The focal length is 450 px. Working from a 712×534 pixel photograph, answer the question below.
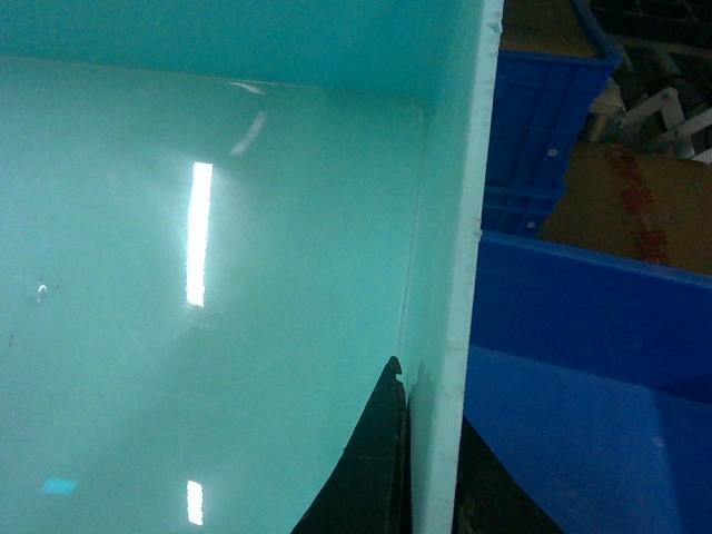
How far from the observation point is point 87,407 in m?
0.164

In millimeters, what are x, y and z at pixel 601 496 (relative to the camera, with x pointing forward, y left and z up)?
(452, -242, -225)

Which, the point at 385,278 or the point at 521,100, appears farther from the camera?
the point at 521,100

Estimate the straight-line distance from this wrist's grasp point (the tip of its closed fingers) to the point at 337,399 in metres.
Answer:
0.062

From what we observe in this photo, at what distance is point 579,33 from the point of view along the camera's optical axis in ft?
1.805

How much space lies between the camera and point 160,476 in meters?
0.155

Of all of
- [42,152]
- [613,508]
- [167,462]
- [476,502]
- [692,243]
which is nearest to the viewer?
[476,502]

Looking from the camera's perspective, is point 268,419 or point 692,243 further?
point 692,243

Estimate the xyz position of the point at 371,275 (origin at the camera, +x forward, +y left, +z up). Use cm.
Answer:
(16.6, -0.3, 0.0)

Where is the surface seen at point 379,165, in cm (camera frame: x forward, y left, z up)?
(17.6, -0.6, 4.4)

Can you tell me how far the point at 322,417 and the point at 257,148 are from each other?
10.8 centimetres

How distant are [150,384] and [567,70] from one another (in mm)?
492

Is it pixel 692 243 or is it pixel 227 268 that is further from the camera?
pixel 692 243

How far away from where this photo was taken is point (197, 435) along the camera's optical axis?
158 millimetres

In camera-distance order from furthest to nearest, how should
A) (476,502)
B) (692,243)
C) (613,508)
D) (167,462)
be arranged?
1. (692,243)
2. (613,508)
3. (167,462)
4. (476,502)

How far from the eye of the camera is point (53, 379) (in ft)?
0.548

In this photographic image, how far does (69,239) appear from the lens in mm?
179

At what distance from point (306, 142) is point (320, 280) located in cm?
5.8

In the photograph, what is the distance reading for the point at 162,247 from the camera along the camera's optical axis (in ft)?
0.578

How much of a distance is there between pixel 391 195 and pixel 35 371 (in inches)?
5.94

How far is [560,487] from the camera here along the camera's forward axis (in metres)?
0.458

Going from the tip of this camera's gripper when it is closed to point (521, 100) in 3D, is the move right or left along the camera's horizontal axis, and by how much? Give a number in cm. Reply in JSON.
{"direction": "right", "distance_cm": 16.4}

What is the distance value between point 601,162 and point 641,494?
2.208ft

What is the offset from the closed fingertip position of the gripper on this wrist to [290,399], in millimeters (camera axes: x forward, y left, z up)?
(57, 35, -21)

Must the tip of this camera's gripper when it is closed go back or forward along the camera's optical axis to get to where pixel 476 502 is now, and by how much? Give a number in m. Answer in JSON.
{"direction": "back", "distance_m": 0.037}

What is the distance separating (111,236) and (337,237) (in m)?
0.092

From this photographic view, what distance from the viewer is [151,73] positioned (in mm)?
192
